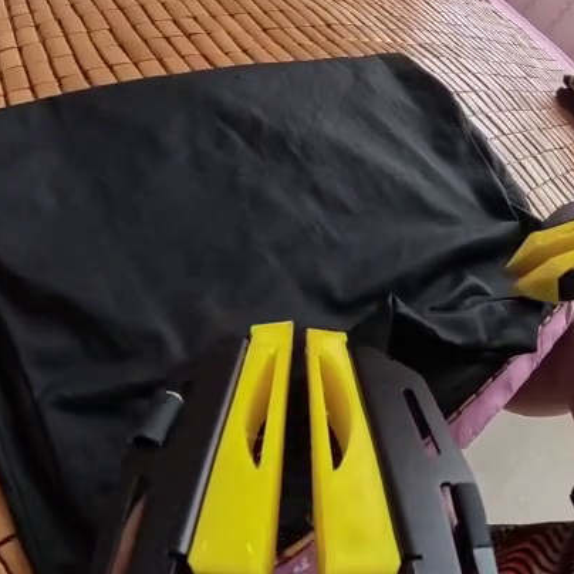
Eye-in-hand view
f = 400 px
**Question:** How far does the camera sit from the spot at pixel (34,480), in cm? Return JSON.
**Answer:** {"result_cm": 15.1}

**Question:** How far does the camera sit from the spot at pixel (30,137), in cm? Return JSON.
**Answer:** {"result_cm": 24.0}

**Question:** How far does the camera sit from the spot at pixel (164,193), in cm? Return JSON.
**Answer:** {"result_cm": 24.9}

**Question:** How far does the camera sit from the spot at pixel (299,547), in cm? Return JSON.
**Answer:** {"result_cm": 17.5}

**Question:** How far does the camera sit from the spot at pixel (344,240), in cm? Return JSON.
**Answer:** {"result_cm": 27.2}

**Question:** How far does the camera sit from the spot at pixel (74,104), in cm? Return JSON.
**Answer:** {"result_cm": 26.2}

